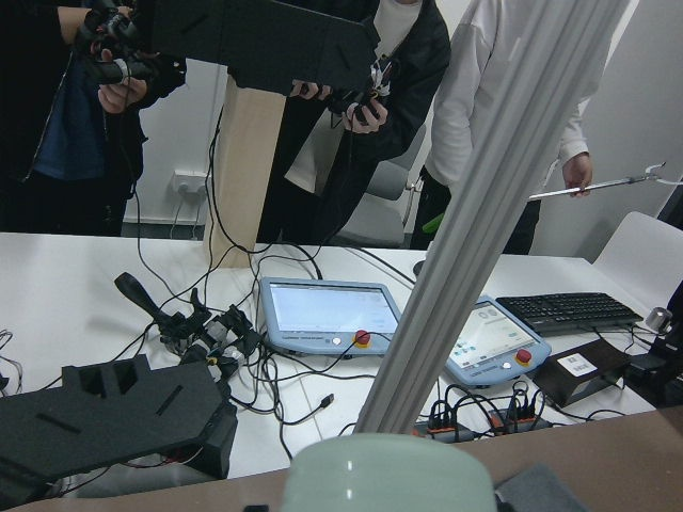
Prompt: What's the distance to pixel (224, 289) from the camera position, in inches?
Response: 40.7 in

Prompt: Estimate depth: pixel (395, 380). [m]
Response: 0.533 m

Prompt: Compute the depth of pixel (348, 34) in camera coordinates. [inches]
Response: 36.3 in

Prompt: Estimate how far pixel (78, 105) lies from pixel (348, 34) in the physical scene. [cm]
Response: 69.3 cm

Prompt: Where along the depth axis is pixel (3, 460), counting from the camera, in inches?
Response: 19.6 in

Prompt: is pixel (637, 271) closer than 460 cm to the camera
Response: yes

